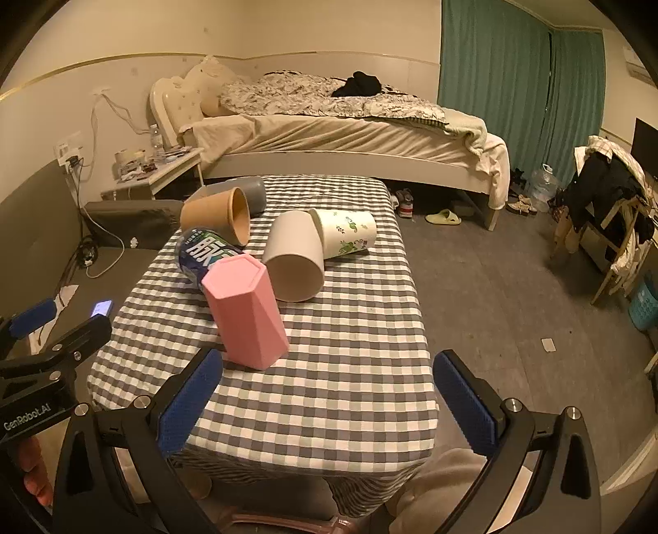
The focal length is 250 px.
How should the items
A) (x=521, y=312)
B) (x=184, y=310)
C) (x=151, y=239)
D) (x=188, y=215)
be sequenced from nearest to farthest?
1. (x=184, y=310)
2. (x=188, y=215)
3. (x=151, y=239)
4. (x=521, y=312)

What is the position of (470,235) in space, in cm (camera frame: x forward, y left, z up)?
(135.7, -85.8, 24.7)

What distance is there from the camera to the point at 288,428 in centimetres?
18.4

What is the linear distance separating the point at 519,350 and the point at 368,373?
36.64 inches

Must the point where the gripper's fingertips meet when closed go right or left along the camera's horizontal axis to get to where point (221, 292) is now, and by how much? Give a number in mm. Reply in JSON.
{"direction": "left", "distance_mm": 79}

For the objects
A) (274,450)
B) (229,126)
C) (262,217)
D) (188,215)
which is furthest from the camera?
(229,126)

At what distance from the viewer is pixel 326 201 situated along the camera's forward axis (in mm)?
478

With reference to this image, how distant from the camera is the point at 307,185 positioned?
536 millimetres

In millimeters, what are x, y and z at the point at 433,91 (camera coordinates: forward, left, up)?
(2016, -1118, 1976)

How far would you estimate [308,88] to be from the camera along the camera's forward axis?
1.48 meters

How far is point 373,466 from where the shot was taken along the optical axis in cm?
15.9

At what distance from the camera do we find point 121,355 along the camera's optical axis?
0.21 m

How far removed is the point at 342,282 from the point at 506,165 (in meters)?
1.46

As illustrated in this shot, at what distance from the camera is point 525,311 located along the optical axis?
2.994 feet

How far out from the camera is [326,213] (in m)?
0.31

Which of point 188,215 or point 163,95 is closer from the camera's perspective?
point 188,215

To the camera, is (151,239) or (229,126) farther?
(229,126)

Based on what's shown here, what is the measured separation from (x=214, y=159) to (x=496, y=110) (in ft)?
9.85

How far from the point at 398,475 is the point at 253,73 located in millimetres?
3151

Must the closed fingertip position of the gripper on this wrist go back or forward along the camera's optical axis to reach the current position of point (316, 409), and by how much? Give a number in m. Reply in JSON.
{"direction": "forward", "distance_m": 0.069}

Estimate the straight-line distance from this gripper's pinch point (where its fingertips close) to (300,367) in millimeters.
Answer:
116

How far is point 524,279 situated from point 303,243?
1.35 metres

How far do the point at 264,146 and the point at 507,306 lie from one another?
1.47 metres

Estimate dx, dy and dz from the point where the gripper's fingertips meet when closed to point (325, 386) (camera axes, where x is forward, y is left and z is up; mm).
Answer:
(86, 4, -64)

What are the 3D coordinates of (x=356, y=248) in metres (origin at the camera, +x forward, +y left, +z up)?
(0.336, -0.037, 0.037)

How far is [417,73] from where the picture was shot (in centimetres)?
190.2

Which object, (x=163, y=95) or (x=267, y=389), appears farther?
(x=163, y=95)
